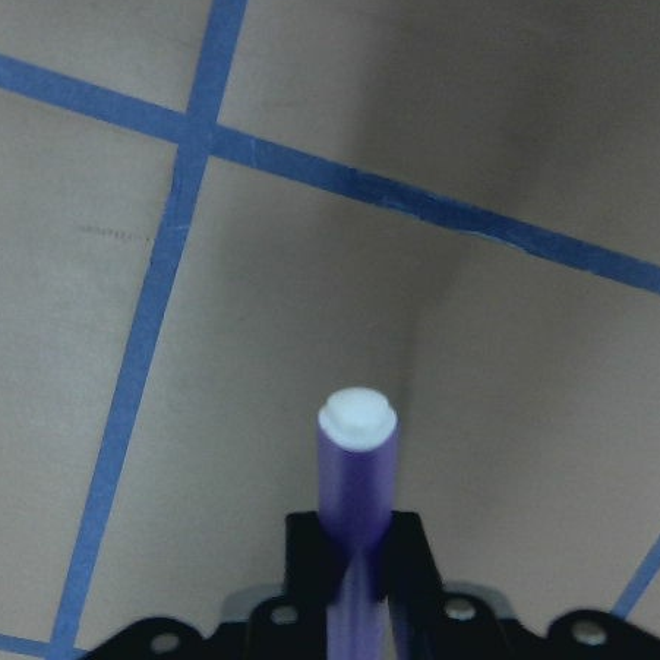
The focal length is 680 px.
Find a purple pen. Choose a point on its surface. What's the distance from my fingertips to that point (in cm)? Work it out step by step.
Where the fingertips would meet: pixel (352, 554), depth: about 16.0 cm
Purple pen: pixel (356, 417), depth: about 13.1 cm
Ahead = object depth - fingertip depth = 13.1 - 16.0 = -2.9 cm
Right of the fingertips: about -0.1 cm
Down from the fingertips: about -3.7 cm
Straight-line distance = sqrt(ahead^2 + right^2 + down^2) = sqrt((-2.9)^2 + (-0.1)^2 + (-3.7)^2) = 4.7 cm
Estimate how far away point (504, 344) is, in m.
0.254
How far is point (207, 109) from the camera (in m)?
0.215
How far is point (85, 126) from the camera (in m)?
0.215
